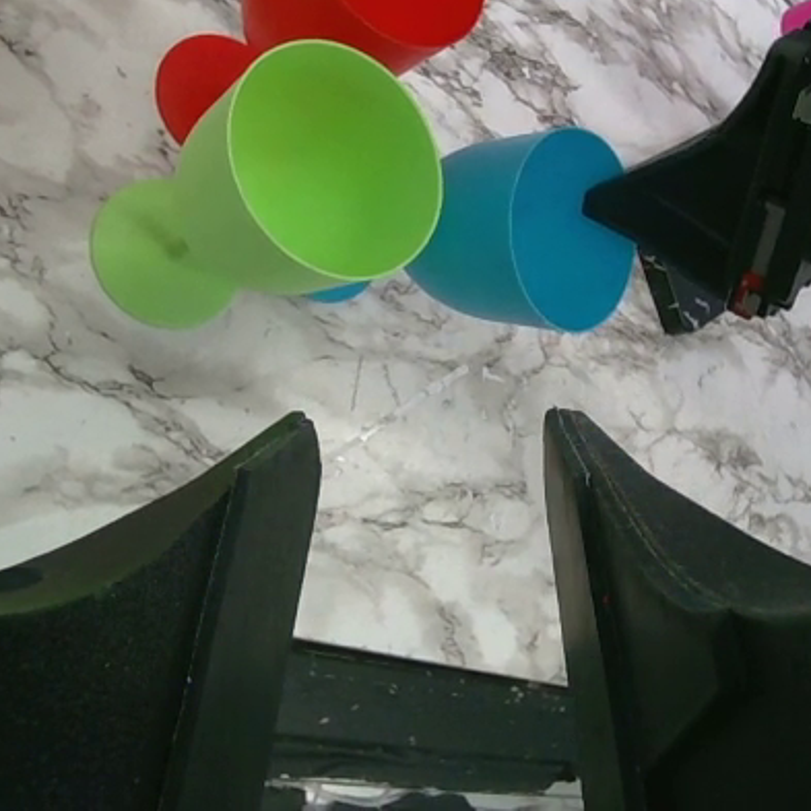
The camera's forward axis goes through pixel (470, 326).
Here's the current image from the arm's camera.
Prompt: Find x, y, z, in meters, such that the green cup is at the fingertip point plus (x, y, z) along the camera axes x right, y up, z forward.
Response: (-0.062, 0.075, 0.187)

